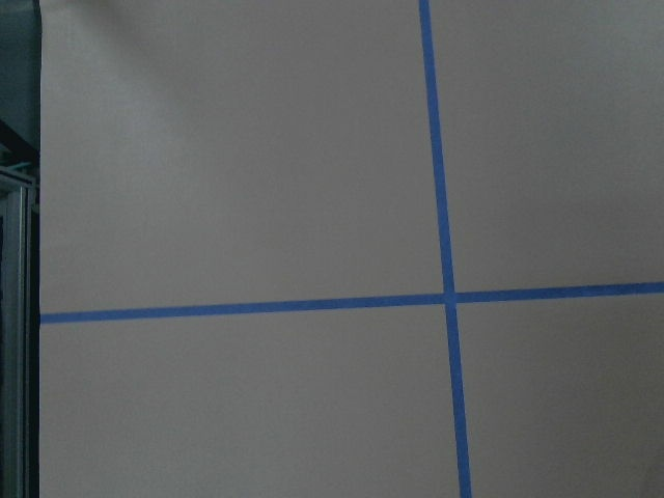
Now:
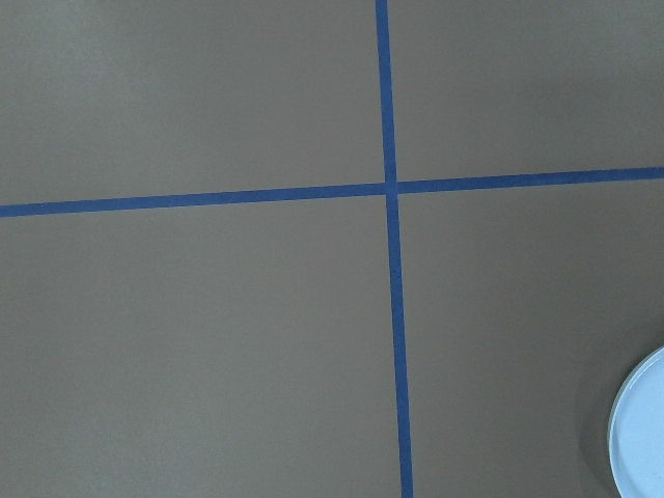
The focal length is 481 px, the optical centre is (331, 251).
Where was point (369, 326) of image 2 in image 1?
[431, 429]
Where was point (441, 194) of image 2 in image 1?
[496, 304]
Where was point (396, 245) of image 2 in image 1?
[455, 351]
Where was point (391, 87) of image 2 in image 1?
[446, 207]
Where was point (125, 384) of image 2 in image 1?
[198, 481]
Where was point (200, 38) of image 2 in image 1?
[276, 165]
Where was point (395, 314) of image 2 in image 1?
[455, 418]
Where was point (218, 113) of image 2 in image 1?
[290, 230]
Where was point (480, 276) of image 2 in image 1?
[536, 382]
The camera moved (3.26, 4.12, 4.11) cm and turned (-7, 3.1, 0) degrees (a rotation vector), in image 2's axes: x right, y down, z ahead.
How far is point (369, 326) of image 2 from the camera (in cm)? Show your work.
In image 1: (431, 429)
Lens distortion: small
Corrected for the turn = (431, 429) rotated by (7, -3.1, 0) degrees = (401, 363)
Disparity in y = 363 - 326 = 37 px
Pixels from centre = 363 - 251 = 112 px
Depth = (focal length * move down - pixels from centre * move ahead) / disparity = (481 * 4.12 - 112 * 4.11) / 37 = (1981.72 - 460.32) / 37 = 1521.4 / 37 = 41.1 cm
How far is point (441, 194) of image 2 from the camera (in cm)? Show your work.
In image 1: (496, 304)
Lens distortion: small
Corrected for the turn = (496, 304) rotated by (7, -3.1, 0) degrees = (467, 245)
Disparity in y = 245 - 194 = 51 px
Pixels from centre = 245 - 251 = -6 px
Depth = (focal length * move down - pixels from centre * move ahead) / disparity = (481 * 4.12 - (-6) * 4.11) / 51 = (1981.72 - (-24.66)) / 51 = 2006.38 / 51 = 39.3 cm
